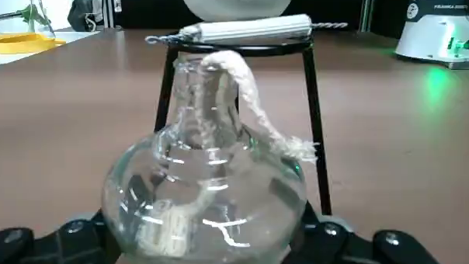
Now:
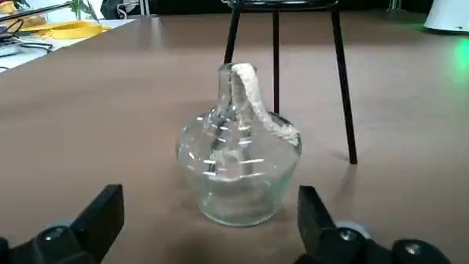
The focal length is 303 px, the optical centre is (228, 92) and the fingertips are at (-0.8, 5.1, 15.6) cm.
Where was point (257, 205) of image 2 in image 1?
out of view
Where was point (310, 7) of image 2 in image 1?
[275, 53]
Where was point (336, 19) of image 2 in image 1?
[309, 61]
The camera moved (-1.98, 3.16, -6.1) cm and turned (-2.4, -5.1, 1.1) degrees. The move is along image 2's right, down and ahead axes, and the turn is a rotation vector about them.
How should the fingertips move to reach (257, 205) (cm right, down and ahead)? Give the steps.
Match in image 1: out of view, so can't triangulate
Depth ≈ 17.3 cm
Right of the camera = (x − centre x) × depth / focal length = (257 − 228) × 17.3 / 303 = 1.7 cm
Down from the camera = (y − centre y) × depth / focal length = (205 − 92) × 17.3 / 303 = 6.5 cm
From the fingertips = (right, down, depth) − fingertips = (1.7, 6.5, 17.3) − (-0.8, 5.1, 15.6) = (2.5, 1.4, 1.7) cm
Is that point where the fingertips would close? no
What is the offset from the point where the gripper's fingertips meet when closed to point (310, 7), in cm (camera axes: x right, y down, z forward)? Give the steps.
Match in image 1: (275, 53)
Lens distortion: small
Without the rotation = (275, 53) rotated by (2.4, 5.1, -1.1) degrees = (303, 38)
Shift in y = 38 − 7 = 31 px
Pixels from centre = 38 − 92 = -54 px
Depth = (focal length × move down − pixels from centre × move ahead) / shift = (303 × 3.16 − (-54) × (-6.1)) / 31 = (957.48 − 329.4) / 31 = 628.08 / 31 = 20.3 cm
Right of the camera = (x − centre x) × depth / focal length = (310 − 228) × 20.3 / 303 = 5.5 cm
Down from the camera = (y − centre y) × depth / focal length = (7 − 92) × 20.3 / 303 = -5.7 cm
From the fingertips = (right, down, depth) − fingertips = (5.5, -5.7, 20.3) − (-0.8, 5.1, 15.6) = (6.3, -10.8, 4.7) cm
Is that point where the fingertips would close? no
